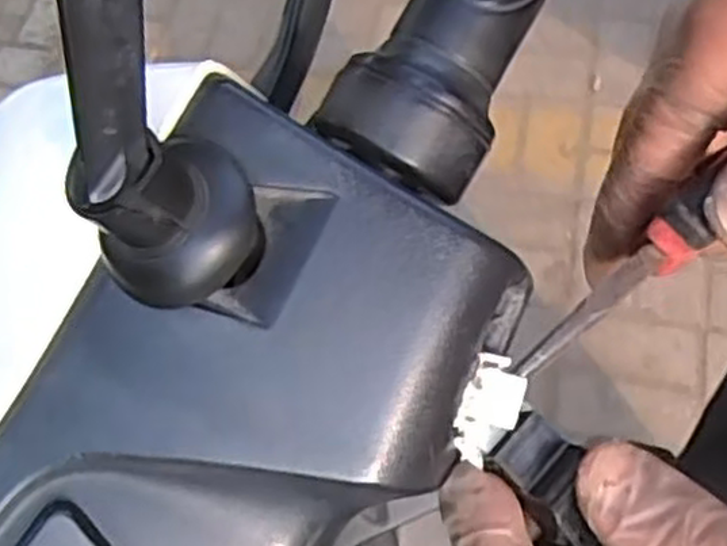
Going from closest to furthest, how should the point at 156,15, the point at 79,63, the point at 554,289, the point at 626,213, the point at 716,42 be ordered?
the point at 79,63 → the point at 716,42 → the point at 626,213 → the point at 554,289 → the point at 156,15

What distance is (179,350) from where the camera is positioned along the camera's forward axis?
21.1 cm

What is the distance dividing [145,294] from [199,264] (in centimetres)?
1.4

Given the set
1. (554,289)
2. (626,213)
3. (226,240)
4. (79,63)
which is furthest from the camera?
(554,289)

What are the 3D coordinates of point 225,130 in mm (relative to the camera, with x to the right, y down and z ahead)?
(-32, -33, 213)

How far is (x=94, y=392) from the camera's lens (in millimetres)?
212

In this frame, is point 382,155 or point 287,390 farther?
point 382,155

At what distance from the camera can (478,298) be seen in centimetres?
21.7

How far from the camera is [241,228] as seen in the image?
210 millimetres

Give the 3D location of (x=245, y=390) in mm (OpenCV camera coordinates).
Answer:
(-27, 27, 212)

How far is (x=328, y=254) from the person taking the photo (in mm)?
214

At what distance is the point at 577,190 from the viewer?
146.4cm

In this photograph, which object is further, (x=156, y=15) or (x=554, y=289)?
(x=156, y=15)

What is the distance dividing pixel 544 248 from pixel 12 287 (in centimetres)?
127.5

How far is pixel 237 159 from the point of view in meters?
0.213

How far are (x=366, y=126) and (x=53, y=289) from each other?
8.7 cm

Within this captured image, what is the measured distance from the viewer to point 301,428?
0.696ft

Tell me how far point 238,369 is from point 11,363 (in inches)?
2.16

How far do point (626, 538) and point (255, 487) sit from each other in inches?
3.28

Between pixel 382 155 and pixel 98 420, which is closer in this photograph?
pixel 98 420

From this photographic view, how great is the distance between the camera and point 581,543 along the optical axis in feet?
0.720

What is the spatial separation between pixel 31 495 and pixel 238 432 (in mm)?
50

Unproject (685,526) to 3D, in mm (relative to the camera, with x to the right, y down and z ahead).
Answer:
(69, 54, 202)
